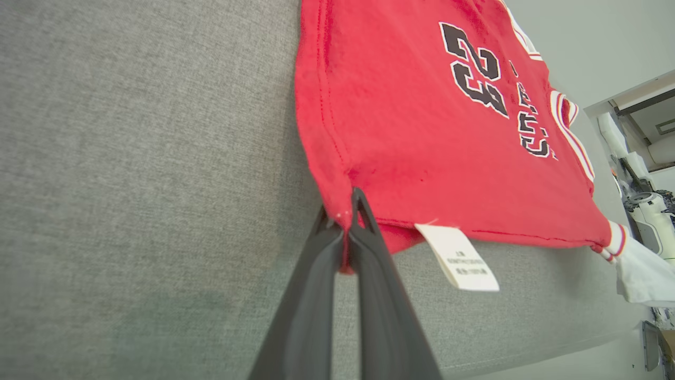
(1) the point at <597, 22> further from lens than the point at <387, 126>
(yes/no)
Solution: Yes.
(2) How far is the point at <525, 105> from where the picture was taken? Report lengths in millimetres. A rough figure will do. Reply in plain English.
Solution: I'd estimate 286 millimeters.
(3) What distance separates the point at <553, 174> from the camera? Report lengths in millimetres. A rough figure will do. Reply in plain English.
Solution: Roughly 259 millimeters from the viewpoint.
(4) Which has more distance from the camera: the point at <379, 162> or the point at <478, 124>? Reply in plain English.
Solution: The point at <478, 124> is the more distant one.
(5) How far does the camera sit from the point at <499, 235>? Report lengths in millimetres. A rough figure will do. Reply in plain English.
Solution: Approximately 179 millimeters.
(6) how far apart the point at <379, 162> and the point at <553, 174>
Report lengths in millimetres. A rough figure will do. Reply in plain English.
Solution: They're about 227 millimeters apart.
